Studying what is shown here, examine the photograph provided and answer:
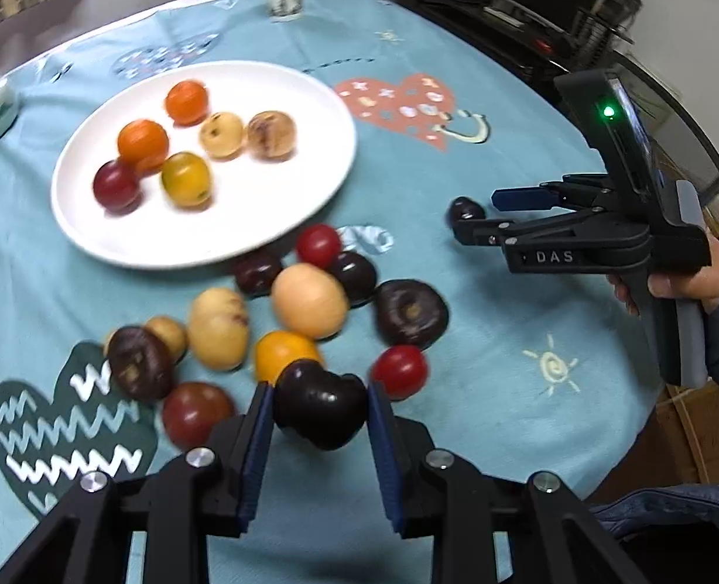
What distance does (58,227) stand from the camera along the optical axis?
21.4 centimetres

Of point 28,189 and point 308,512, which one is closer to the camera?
point 308,512

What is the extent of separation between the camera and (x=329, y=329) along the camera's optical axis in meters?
0.196

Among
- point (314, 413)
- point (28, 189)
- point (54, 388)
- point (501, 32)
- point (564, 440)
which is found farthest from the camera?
point (501, 32)

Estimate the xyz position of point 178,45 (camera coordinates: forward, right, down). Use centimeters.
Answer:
(37.7, -24.7, -35.9)

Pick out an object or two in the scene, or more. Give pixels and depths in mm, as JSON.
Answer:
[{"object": "counter", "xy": [495, 396], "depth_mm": 214}, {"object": "dark plum", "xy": [319, 411], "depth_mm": 111}]

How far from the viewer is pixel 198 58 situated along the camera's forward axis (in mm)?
361

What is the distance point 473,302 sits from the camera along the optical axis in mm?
248

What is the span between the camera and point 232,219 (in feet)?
0.786

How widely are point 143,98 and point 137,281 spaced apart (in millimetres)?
207

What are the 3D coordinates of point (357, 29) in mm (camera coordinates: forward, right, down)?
(440, 9, -397)

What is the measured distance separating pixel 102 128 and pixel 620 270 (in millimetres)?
408

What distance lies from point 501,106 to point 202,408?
0.457 metres

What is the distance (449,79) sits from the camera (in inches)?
15.70

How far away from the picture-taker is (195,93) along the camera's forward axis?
26.1cm

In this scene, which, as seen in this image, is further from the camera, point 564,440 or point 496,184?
point 496,184

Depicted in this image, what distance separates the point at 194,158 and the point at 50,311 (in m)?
0.151

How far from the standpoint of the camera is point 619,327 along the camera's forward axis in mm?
254
